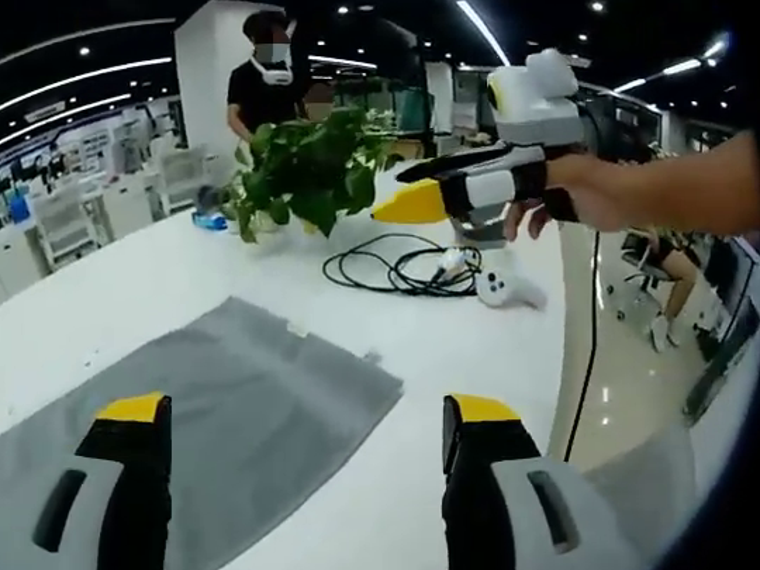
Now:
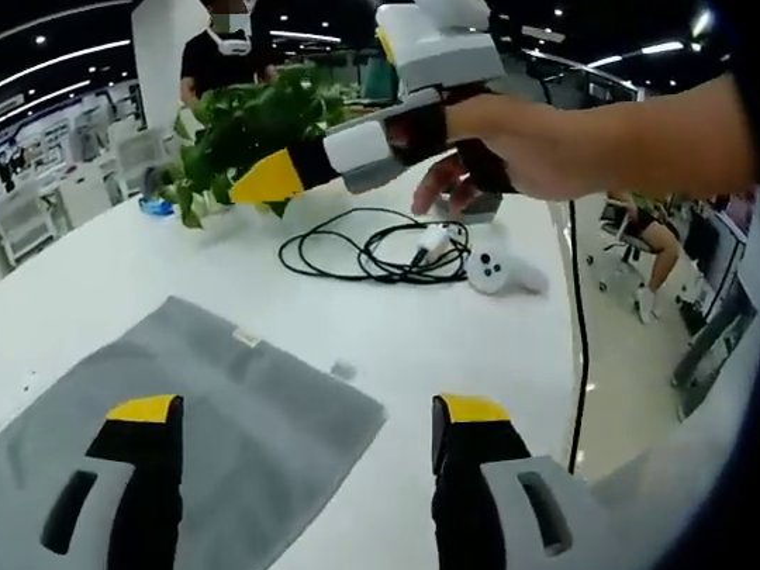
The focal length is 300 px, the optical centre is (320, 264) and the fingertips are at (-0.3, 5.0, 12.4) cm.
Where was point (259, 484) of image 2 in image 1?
[302, 437]
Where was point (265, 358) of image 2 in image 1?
[312, 345]
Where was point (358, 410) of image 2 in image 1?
[383, 385]
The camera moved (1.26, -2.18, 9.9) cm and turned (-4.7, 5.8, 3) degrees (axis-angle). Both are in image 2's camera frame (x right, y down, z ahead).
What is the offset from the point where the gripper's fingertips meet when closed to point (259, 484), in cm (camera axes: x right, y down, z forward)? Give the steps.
Match in image 1: (302, 437)
Lens distortion: too large to triangulate
Depth by eye ≈ 20.0 cm
Right of the camera ≈ -5.2 cm
Down from the camera ≈ 18.6 cm
Offset = (right, down, depth) - fingertips = (-5.2, 18.6, 20.0) - (-0.3, 5.0, 12.4) = (-4.9, 13.6, 7.6) cm
Would closing now pinch that exact spot? no
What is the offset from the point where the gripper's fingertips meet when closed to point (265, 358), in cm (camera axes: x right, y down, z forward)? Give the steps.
Match in image 1: (312, 345)
Lens distortion: small
Without the rotation = (312, 345) rotated by (4.7, -5.8, -3) degrees = (285, 321)
Shift in y = 321 - 358 = -37 px
Pixels from centre = 321 - 264 = 57 px
Depth = (focal length × move down - pixels from centre × move ahead) / shift = (300 × (-2.18) - 57 × 9.9) / (-37) = (-654 - 564.3) / (-37) = -1218.3 / (-37) = 32.9 cm
Right of the camera ≈ -6.4 cm
Down from the camera ≈ 10.7 cm
Offset = (right, down, depth) - fingertips = (-6.4, 10.7, 32.9) - (-0.3, 5.0, 12.4) = (-6.1, 5.7, 20.5) cm
Would closing now pinch that exact spot? no
